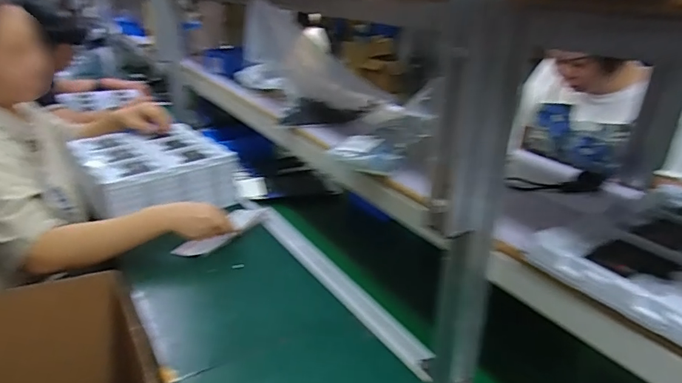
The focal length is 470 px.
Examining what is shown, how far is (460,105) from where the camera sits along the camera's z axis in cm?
46.0

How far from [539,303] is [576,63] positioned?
78.8 centimetres

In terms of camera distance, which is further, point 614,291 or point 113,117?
point 113,117

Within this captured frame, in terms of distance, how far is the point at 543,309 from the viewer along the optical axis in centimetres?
51.2

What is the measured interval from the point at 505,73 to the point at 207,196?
0.773 m

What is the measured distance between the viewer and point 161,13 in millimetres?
1395

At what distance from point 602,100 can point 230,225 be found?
934mm

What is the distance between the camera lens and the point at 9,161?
0.890 metres

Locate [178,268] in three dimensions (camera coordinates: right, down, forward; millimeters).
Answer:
(-316, 150, 919)

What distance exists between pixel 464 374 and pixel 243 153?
0.919m

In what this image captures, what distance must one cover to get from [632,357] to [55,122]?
4.317ft

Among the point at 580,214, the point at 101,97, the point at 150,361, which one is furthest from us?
the point at 101,97

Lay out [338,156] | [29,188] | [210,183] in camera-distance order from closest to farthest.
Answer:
1. [338,156]
2. [29,188]
3. [210,183]

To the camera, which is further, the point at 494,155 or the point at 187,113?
the point at 187,113

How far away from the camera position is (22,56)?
899 mm

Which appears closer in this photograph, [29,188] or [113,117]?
[29,188]

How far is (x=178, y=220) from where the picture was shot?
0.861m

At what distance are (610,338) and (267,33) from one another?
78.1cm

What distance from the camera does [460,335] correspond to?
593mm

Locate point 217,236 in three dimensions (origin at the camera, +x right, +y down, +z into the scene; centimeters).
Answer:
(-24.1, 8.7, 92.2)

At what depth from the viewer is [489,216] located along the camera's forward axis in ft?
1.744

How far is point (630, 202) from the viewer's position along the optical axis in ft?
2.074

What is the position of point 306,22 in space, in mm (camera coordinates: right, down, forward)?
(-69, -340, 951)
